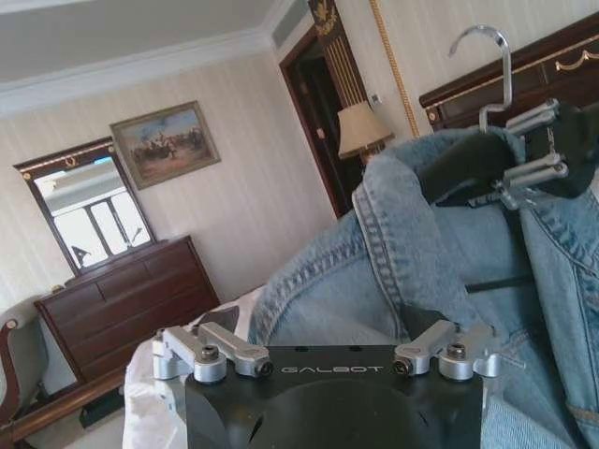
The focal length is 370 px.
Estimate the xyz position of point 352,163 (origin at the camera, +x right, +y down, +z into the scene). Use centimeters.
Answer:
(53.7, -68.7, 377.8)

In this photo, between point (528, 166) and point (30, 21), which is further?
point (30, 21)

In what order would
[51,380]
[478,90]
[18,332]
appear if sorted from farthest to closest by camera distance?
[51,380] → [18,332] → [478,90]

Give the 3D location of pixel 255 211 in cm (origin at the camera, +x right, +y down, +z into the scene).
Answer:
(-44.2, -18.1, 364.4)

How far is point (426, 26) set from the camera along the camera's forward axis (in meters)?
2.11

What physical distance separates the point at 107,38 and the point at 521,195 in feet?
10.50

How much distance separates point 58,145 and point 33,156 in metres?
0.20

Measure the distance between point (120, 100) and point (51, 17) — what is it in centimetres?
92.9

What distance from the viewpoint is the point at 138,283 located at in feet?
9.17

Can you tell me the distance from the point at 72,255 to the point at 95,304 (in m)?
0.56

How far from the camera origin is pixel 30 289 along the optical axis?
113.13 inches

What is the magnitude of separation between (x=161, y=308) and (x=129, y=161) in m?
1.30

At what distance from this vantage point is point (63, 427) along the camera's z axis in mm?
2430

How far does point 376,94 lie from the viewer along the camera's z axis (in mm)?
2667

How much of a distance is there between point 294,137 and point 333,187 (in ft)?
2.14

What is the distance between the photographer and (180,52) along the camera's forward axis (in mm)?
3314

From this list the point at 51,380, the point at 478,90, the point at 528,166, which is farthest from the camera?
the point at 51,380

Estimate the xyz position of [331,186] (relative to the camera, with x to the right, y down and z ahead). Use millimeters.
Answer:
(331, -454, 3844)

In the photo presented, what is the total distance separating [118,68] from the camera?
3115mm

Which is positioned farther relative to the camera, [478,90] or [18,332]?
[18,332]

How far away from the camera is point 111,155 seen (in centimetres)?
309.4

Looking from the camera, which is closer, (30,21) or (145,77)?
(30,21)

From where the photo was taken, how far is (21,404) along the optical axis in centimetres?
233.8
